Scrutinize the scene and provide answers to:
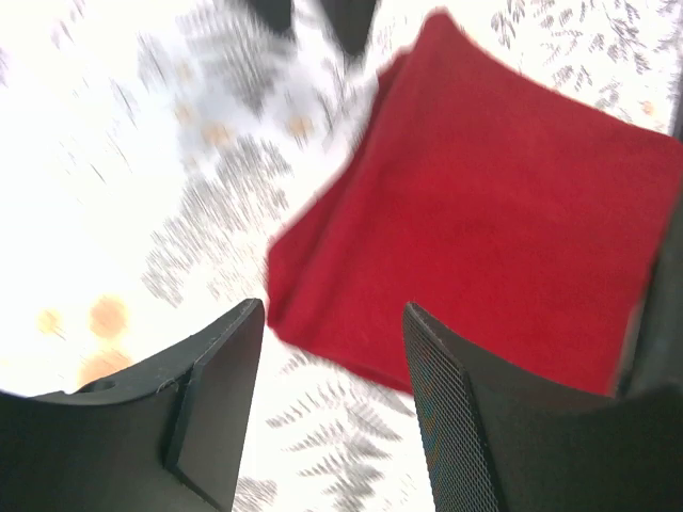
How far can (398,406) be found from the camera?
0.926 ft

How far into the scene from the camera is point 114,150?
0.933ft

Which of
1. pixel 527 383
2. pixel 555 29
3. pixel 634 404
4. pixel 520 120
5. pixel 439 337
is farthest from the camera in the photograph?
pixel 555 29

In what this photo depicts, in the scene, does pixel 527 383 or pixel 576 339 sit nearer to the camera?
pixel 527 383

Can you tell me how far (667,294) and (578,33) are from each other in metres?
0.208

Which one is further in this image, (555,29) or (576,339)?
(555,29)

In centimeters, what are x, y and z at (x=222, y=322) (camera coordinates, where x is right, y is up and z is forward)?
(-3.1, -1.8, 11.9)

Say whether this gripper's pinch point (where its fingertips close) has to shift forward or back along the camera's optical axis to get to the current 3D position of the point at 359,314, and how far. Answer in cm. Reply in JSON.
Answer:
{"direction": "forward", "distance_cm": 11.1}

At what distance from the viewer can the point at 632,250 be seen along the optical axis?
26.3cm

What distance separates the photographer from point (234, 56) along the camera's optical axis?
0.972ft

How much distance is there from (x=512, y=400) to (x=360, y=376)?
222 millimetres

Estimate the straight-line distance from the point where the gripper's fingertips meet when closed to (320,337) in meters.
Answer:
0.115

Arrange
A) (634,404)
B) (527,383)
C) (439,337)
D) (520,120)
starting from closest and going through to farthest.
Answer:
(634,404)
(527,383)
(439,337)
(520,120)

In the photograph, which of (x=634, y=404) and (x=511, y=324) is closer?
(x=634, y=404)

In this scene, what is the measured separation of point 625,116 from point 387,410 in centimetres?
28.2

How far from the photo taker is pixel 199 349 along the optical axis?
3.82 inches

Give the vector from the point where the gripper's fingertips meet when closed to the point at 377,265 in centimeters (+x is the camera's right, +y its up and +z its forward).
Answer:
(2.9, 1.5, 11.3)

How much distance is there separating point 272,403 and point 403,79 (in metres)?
0.226

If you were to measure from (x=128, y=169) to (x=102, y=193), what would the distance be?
2.4 cm

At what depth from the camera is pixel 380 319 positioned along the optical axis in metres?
0.261

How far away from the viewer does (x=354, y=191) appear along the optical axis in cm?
26.5

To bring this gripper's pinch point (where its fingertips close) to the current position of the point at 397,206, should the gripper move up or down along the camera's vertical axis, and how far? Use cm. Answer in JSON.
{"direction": "up", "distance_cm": 5.2}

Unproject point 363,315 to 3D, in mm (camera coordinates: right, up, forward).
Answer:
(19, -34, 261)

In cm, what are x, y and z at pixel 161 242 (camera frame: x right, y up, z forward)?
(-11.5, 1.2, 28.1)

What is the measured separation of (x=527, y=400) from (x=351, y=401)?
23.0 centimetres

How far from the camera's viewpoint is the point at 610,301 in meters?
0.258

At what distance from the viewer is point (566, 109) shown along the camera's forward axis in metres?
0.286
